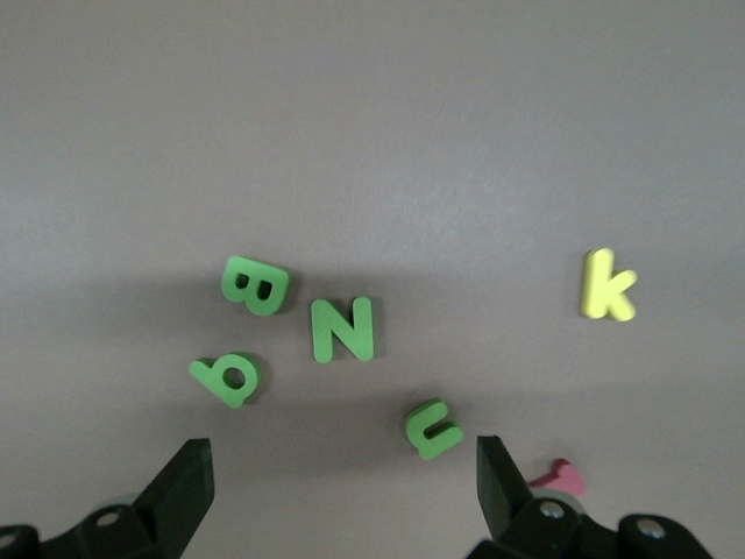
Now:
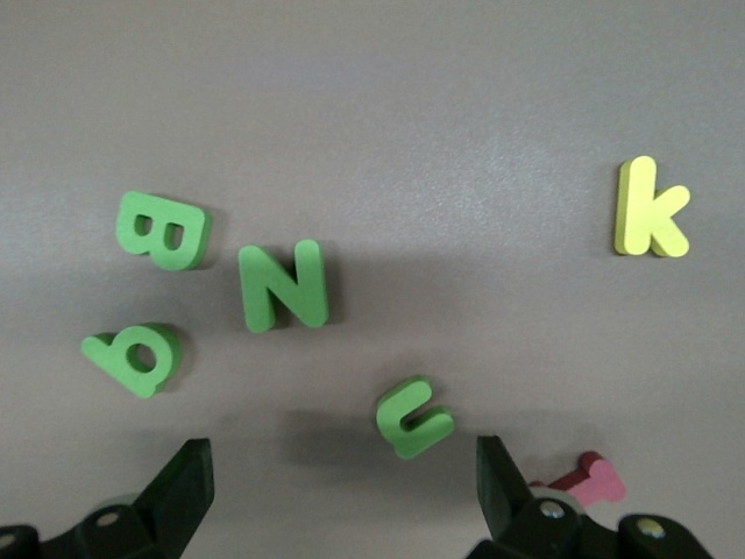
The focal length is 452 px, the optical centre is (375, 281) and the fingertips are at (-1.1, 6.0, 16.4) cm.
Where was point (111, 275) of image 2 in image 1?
[215, 316]
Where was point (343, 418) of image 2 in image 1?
[381, 428]
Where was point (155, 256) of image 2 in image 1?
[249, 304]
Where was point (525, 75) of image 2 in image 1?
[522, 184]
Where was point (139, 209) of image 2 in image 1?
[239, 269]
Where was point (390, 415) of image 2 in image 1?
[416, 426]
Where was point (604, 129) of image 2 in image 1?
[577, 227]
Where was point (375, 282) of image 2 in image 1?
[408, 329]
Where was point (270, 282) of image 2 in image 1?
[334, 326]
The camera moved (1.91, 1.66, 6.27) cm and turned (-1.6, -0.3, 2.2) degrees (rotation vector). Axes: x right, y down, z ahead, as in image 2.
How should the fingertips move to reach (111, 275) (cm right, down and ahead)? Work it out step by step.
Match in image 1: (215, 316)
Lens distortion: small
With the camera's turn undone = (215, 316) rotated by (1.6, 0.3, -2.2) degrees = (219, 309)
Disparity in x = 219 - 111 = 108 px
Pixels from centre = 219 - 375 = -156 px
Depth = (focal length * move right - pixels from centre * move ahead) / disparity = (452 * 1.91 - (-156) * 6.27) / 108 = (863.32 - (-978.12)) / 108 = 1841.44 / 108 = 17.1 cm
Right of the camera = (x - centre x) * depth / focal length = (111 - 375) * 17.1 / 452 = -10.0 cm
Down from the camera = (y - centre y) * depth / focal length = (275 - 281) * 17.1 / 452 = -0.2 cm
Offset = (right, down, depth) - fingertips = (-10.0, -0.2, 17.1) - (-1.1, 6.0, 16.4) = (-8.9, -6.2, 0.7) cm
Would closing now pinch that exact spot? no
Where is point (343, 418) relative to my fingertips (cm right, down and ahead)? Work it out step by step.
Match in image 1: (381, 428)
Lens distortion: small
With the camera's turn undone = (381, 428) rotated by (1.6, 0.3, -2.2) degrees = (389, 414)
Disparity in x = 389 - 343 = 46 px
Pixels from centre = 389 - 375 = 14 px
Depth = (focal length * move right - pixels from centre * move ahead) / disparity = (452 * 1.91 - 14 * 6.27) / 46 = (863.32 - 87.78) / 46 = 775.54 / 46 = 16.9 cm
Right of the camera = (x - centre x) * depth / focal length = (343 - 375) * 16.9 / 452 = -1.2 cm
Down from the camera = (y - centre y) * depth / focal length = (418 - 281) * 16.9 / 452 = 5.1 cm
Offset = (right, down, depth) - fingertips = (-1.2, 5.1, 16.9) - (-1.1, 6.0, 16.4) = (-0.1, -0.9, 0.5) cm
Would closing now pinch that exact spot? maybe
